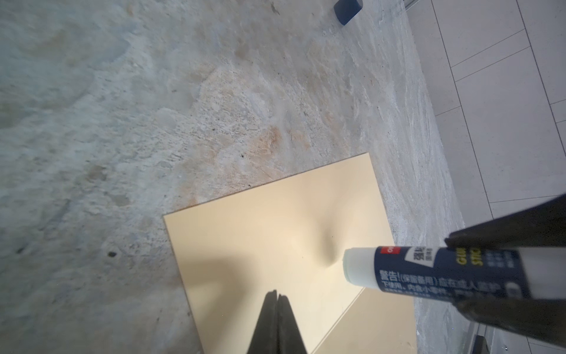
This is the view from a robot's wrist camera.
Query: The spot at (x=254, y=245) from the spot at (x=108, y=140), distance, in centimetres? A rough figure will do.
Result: About 9 centimetres.
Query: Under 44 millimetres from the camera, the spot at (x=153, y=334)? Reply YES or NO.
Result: NO.
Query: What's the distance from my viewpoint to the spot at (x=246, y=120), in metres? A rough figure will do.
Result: About 0.13 metres.
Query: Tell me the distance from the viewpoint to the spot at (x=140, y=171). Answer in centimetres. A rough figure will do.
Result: About 9 centimetres.
